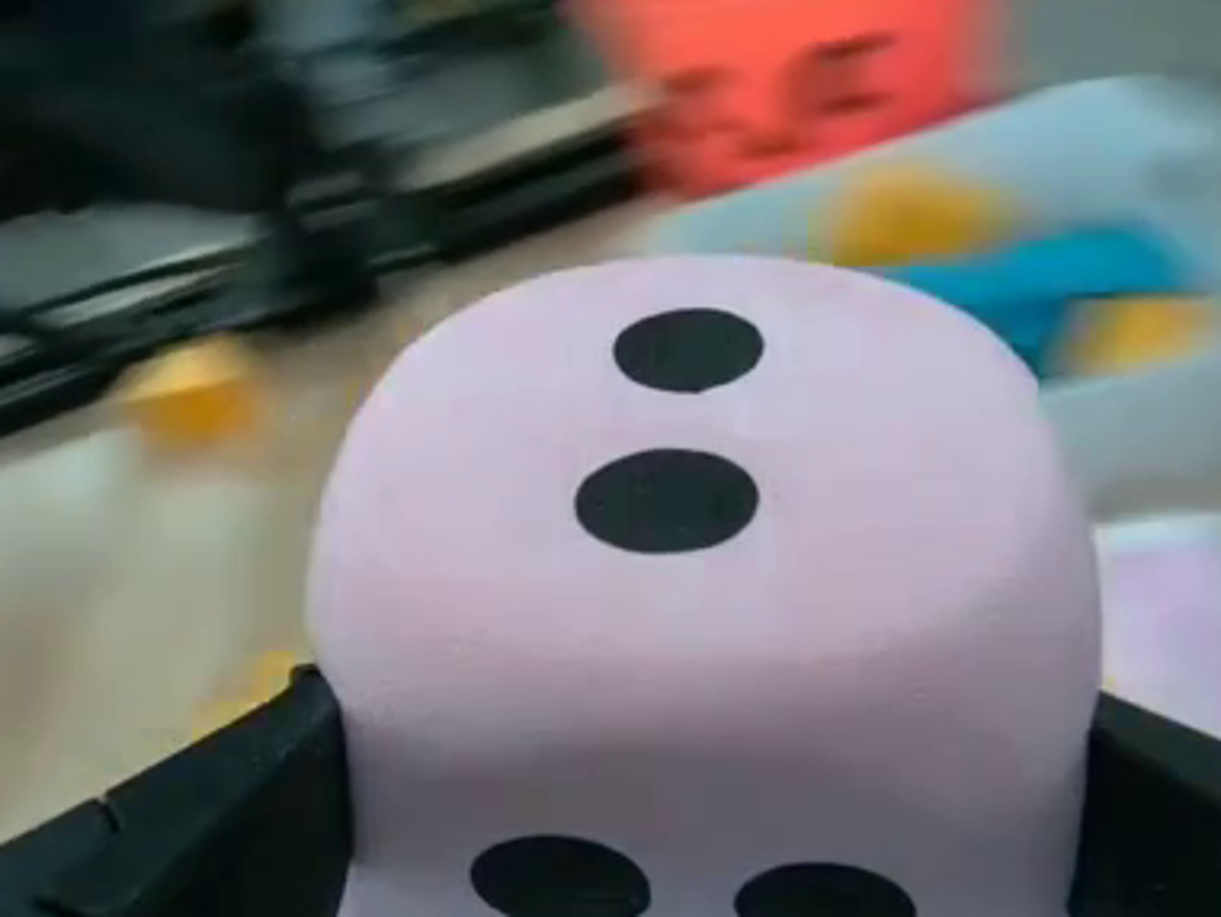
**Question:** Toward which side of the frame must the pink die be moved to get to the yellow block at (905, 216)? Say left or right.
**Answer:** right

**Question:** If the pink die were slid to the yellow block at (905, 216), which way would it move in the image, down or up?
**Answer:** up

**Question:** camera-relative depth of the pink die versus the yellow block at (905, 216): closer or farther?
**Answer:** closer

